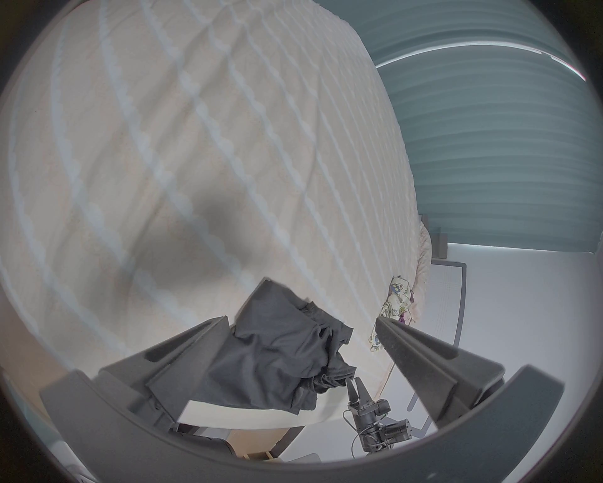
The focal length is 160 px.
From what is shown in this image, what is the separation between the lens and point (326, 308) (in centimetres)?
31.3

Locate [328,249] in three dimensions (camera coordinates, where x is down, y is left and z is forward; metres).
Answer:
(0.014, -0.051, 0.305)

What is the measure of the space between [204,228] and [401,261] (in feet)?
2.770

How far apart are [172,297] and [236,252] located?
0.085 metres

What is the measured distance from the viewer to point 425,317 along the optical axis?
1.053 meters

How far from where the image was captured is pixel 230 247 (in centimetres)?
17.7

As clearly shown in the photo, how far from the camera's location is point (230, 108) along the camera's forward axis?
6.16 inches

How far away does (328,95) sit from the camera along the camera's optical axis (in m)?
0.290

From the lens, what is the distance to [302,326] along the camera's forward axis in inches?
8.96

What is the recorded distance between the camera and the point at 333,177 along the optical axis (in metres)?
0.306

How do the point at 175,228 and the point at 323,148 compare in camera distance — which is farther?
the point at 323,148

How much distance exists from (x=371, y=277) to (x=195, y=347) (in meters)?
0.487

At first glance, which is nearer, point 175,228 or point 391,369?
point 175,228

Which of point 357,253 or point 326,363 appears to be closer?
point 326,363

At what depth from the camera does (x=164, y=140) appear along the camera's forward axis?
0.377ft

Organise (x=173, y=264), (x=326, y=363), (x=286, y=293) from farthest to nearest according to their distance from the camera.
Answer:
1. (x=326, y=363)
2. (x=286, y=293)
3. (x=173, y=264)

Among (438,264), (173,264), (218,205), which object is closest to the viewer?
(173,264)

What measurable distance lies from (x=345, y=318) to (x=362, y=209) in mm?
278

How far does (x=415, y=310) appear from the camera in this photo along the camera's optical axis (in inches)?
39.71

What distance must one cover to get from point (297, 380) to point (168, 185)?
34.4 cm

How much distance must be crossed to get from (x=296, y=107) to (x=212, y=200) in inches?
8.37

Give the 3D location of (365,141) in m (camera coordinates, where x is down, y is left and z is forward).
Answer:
(-0.293, -0.189, 0.413)

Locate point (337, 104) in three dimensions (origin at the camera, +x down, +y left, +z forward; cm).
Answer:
(-32.7, -8.7, 31.3)
